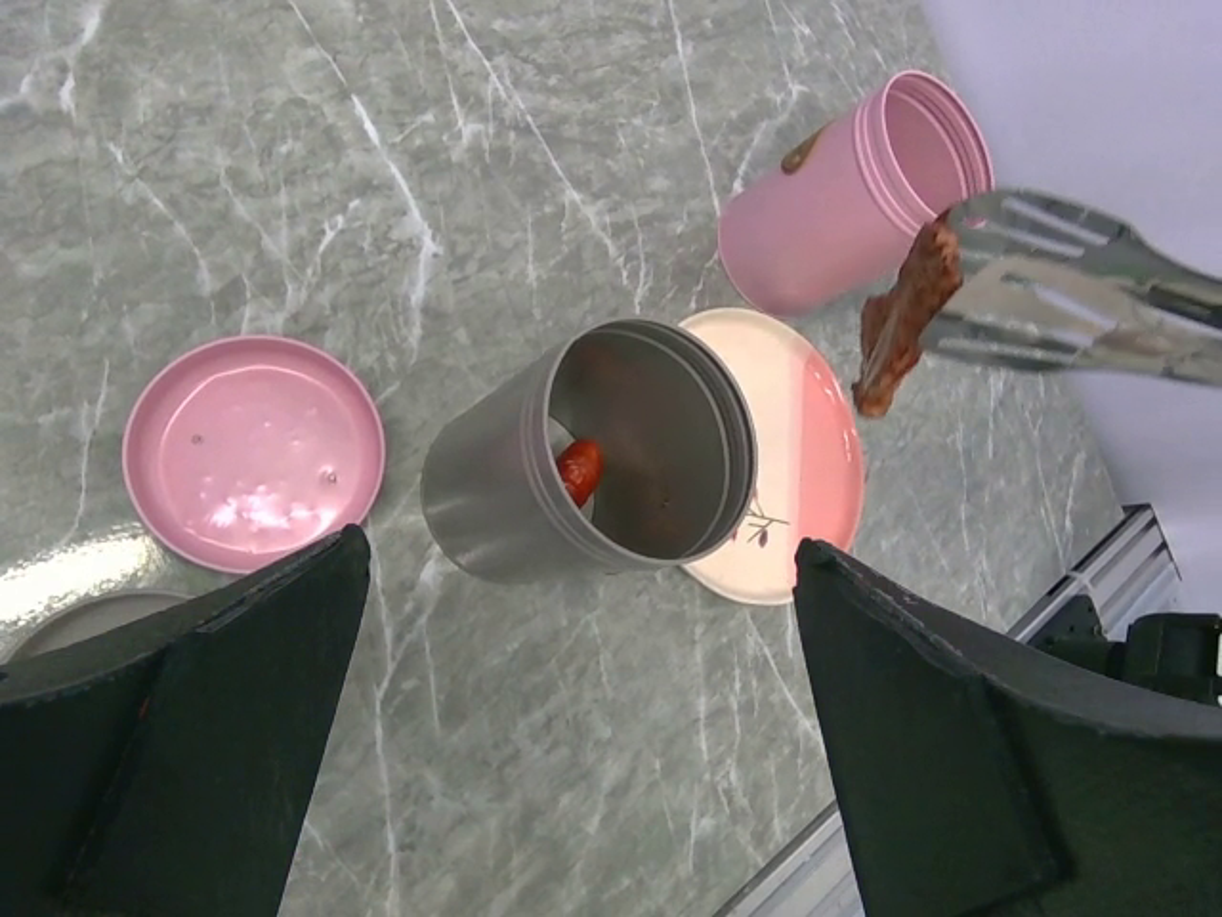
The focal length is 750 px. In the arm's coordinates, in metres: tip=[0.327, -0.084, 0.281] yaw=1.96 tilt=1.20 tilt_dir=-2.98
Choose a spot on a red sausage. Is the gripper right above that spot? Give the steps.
Red sausage: pixel (579, 467)
Spot straight below the gripper: (334, 617)
Gap right in the picture ≈ 0.117 m
Gap up in the picture ≈ 0.086 m
Picture right, in the arm's axes = (cos(yaw), sin(yaw)) = (cos(1.96), sin(1.96)) = (-0.379, 0.925)
Picture up, in the arm's axes = (-sin(yaw), cos(yaw)) = (-0.925, -0.379)
Move = gap right × picture right + gap up × picture up = 0.117 × (-0.379, 0.925) + 0.086 × (-0.925, -0.379) = (-0.124, 0.076) m
Goal = tip + move = (0.327, -0.084) + (-0.124, 0.076) = (0.203, -0.008) m
Length of the move = √((-0.124)² + 0.076²) = 0.145 m
Lined up (within 0.02 m)? 0.145 ≥ 0.02, so no
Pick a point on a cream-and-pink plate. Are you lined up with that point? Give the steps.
Cream-and-pink plate: pixel (812, 467)
Spot straight below the gripper: (334, 617)
Gap right in the picture ≈ 0.327 m
Gap up in the picture ≈ 0.122 m
Picture right, in the arm's axes = (cos(yaw), sin(yaw)) = (cos(1.96), sin(1.96)) = (-0.379, 0.925)
Picture up, in the arm's axes = (-sin(yaw), cos(yaw)) = (-0.925, -0.379)
Move = gap right × picture right + gap up × picture up = 0.327 × (-0.379, 0.925) + 0.122 × (-0.925, -0.379) = (-0.237, 0.256) m
Goal = tip + move = (0.327, -0.084) + (-0.237, 0.256) = (0.090, 0.172) m
Length of the move = √((-0.237)² + 0.256²) = 0.349 m
Lined up (within 0.02 m)? 0.349 ≥ 0.02, so no
